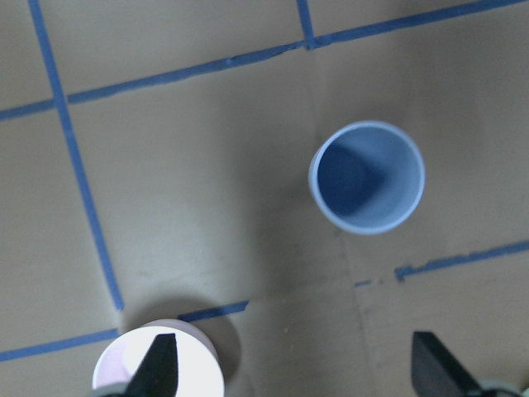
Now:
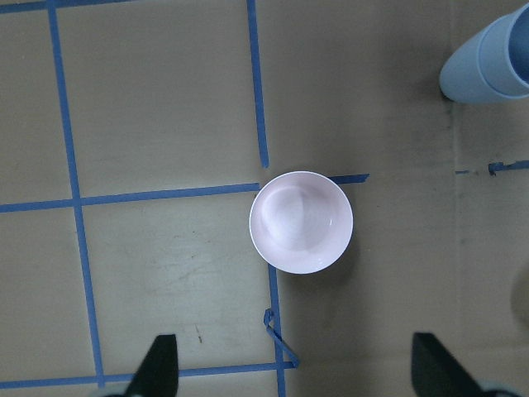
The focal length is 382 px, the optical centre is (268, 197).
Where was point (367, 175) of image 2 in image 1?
[247, 302]
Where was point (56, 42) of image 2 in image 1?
out of view
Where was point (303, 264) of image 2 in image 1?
out of view
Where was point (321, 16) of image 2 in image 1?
[155, 122]
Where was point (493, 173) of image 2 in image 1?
[401, 279]
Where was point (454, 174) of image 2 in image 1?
[353, 286]
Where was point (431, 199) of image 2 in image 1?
[329, 321]
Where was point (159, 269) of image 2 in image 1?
out of view
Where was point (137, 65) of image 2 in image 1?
out of view
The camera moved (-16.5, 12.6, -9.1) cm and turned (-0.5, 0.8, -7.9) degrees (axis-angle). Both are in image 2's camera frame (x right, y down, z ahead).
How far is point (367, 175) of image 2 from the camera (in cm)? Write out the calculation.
Same point in image 1: (247, 302)
Lens distortion: small
With the camera's turn undone = (247, 302) rotated by (0.5, -0.8, 7.9) degrees = (228, 294)
Disparity in x = 228 - 367 = -139 px
Pixels from centre = 228 - 268 = -40 px
Depth = (focal length · move right - pixels from centre · move ahead) / disparity = (382 · (-16.5) - (-40) · (-9.1)) / (-139) = (-6303 - 364) / (-139) = -6667 / (-139) = 48.0 cm
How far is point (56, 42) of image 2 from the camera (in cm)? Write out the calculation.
Same point in image 1: out of view, so can't triangulate
Depth by eye ≈ 46.0 cm
